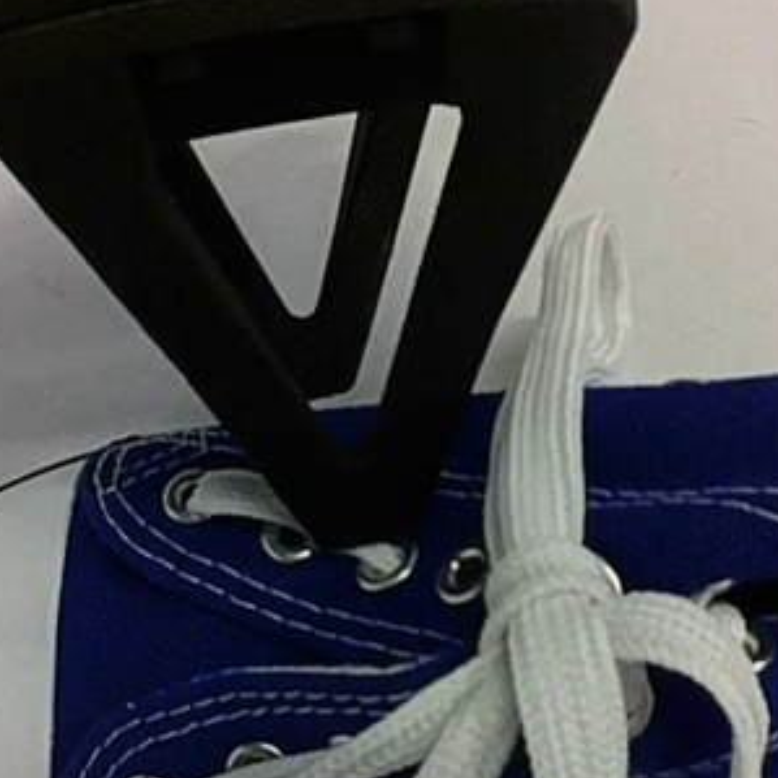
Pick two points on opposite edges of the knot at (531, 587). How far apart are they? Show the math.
True size: about 1.3 cm
Endpoints: (487, 606), (601, 560)
Apparent size = sqrt((601 - 487)^2 + (606 - 560)^2) = 123 px
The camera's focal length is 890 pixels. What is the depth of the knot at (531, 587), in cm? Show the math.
Depth = focal length * true size / apparent size = 890 * 1.3 / 123 = 9.4 cm
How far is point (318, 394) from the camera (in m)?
0.166
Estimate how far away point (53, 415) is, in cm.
20.8
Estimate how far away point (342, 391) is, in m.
0.167
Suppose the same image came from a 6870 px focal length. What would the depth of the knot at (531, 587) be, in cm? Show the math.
Depth = focal length * true size / apparent size = 6870 * 1.3 / 123 = 72.6 cm
